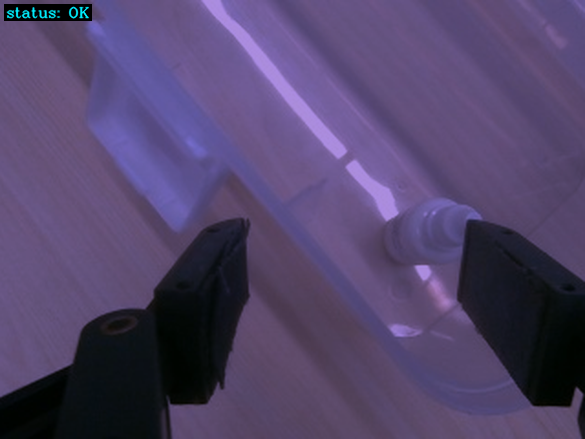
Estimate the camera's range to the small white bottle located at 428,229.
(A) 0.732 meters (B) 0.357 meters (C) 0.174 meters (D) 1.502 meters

(C)

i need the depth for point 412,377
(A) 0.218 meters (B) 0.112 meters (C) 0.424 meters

(A)

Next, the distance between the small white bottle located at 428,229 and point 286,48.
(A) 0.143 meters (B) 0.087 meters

(A)

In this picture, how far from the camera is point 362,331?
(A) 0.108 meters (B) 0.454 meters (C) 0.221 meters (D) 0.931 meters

(C)

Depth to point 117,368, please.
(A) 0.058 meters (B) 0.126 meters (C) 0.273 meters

(A)

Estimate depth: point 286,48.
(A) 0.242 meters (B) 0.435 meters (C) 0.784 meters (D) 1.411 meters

(A)

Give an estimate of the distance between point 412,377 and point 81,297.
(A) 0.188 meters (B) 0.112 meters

(A)

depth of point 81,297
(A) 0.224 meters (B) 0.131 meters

(A)

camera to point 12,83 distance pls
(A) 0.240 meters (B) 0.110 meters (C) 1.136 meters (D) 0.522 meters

(A)

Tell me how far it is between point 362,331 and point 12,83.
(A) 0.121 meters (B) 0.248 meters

(B)

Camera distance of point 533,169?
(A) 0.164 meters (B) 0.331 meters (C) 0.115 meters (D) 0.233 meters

(D)

